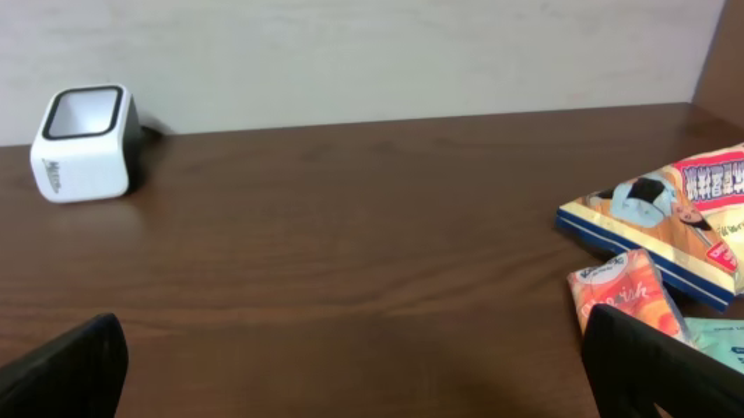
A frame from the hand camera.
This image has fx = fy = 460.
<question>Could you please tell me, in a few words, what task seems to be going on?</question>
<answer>Possibly picking up packaged items</answer>
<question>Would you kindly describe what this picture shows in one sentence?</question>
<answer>A dark brown wooden surface holds a white, rounded, box-like object on the left and several colourful packets on the right, with two black gripper fingers at the lower edges.</answer>
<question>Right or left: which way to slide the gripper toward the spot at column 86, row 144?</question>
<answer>left</answer>
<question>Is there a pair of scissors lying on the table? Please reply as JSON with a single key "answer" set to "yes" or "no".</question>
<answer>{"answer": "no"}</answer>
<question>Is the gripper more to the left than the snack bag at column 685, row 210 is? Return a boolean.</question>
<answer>true</answer>
